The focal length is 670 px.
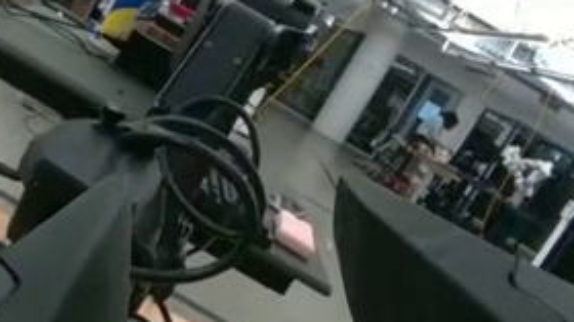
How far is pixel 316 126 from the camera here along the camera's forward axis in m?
4.925

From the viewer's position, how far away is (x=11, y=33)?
3.309ft

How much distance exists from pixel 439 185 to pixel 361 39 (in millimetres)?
1147

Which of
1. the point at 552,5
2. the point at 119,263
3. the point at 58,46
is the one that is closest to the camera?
the point at 119,263

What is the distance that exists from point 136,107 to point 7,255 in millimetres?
1003

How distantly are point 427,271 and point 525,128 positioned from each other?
4.925 metres

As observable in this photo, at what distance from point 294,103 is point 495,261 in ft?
16.065

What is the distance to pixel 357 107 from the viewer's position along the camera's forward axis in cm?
483.9

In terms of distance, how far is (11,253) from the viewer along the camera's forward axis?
2.89 inches

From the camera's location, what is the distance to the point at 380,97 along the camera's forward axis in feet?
15.770

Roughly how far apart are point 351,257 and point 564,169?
497.5 centimetres

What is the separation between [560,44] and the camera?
4.458 metres

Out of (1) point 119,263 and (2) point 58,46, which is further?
(2) point 58,46

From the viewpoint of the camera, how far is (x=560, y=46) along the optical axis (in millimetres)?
4498

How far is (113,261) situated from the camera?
8.5 cm

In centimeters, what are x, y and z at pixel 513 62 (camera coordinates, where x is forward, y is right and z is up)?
(463.4, 147.1, 66.3)

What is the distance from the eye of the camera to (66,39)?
1.202m

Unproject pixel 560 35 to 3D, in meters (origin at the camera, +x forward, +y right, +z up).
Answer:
(4.468, 1.709, 0.805)

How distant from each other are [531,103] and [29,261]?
16.237ft

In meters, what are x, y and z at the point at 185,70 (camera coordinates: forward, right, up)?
(0.445, -0.070, 0.061)

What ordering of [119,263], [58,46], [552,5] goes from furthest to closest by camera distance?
[552,5], [58,46], [119,263]
